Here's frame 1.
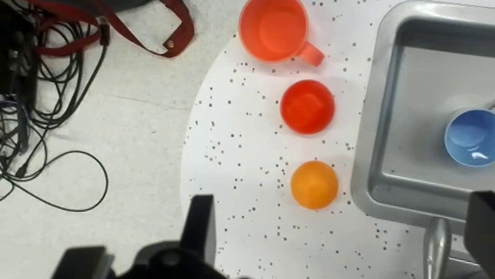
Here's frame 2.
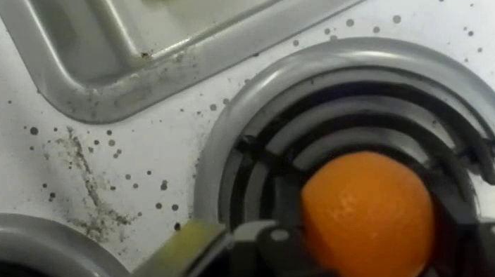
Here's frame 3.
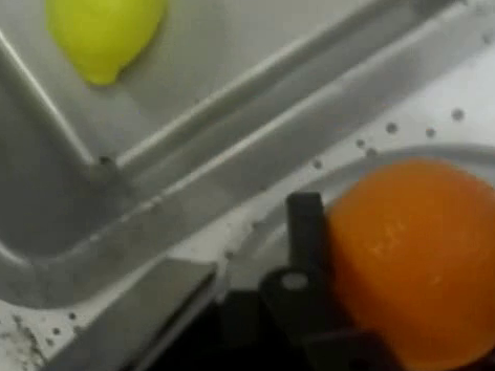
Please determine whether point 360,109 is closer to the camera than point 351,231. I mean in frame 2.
Nope.
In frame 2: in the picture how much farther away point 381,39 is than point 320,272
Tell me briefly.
Point 381,39 is farther from the camera than point 320,272 by 0.108m.
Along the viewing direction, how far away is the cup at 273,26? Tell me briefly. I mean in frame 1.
From the lens, the cup at 273,26 is about 0.389m away.
